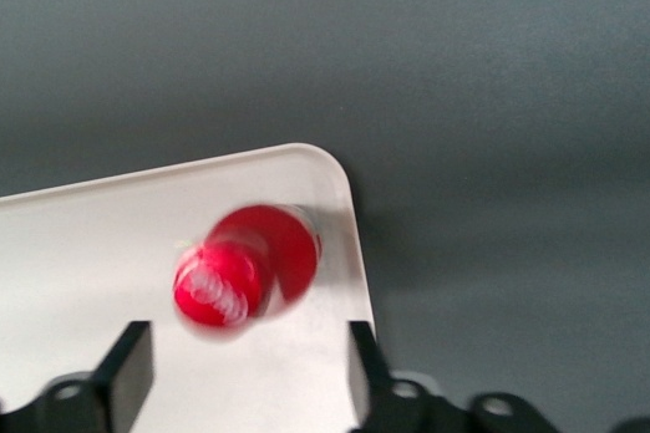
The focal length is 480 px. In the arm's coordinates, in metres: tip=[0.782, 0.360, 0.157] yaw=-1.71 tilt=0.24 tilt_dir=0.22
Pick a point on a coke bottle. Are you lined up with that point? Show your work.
Coke bottle: pixel (247, 271)
Where the gripper would land: (283, 282)
Gap right in the image ~ 0.005 m, ignoring height (the point only appears left of the landing spot because of the viewpoint)
Gap up in the image ~ 0.025 m
Image right, in the arm's axes = (cos(yaw), sin(yaw)) = (cos(-1.71), sin(-1.71)) = (-0.139, -0.990)
Image up, in the arm's axes = (-sin(yaw), cos(yaw)) = (0.990, -0.139)
Move = gap right * image right + gap up * image up = 0.005 * (-0.139, -0.990) + 0.025 * (0.990, -0.139) = (0.024, -0.008) m
Goal = tip + move = (0.782, 0.360) + (0.024, -0.008) = (0.806, 0.352) m
Distance to move = sqrt(0.024**2 + (-0.008)**2) = 0.025 m
Lined up (within 0.02 m)? 0.025 >= 0.02, so no
